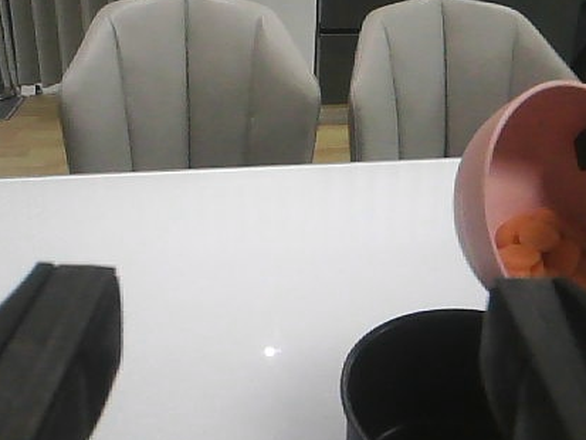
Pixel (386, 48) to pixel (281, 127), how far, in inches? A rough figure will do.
Estimated: 10 in.
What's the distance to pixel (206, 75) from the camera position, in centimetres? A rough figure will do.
Close to 129 cm.
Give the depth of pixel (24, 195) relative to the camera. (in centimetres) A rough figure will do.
82 cm or so.
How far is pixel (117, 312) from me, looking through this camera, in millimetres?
It's about 109 mm away.
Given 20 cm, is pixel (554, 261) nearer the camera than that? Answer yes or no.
No
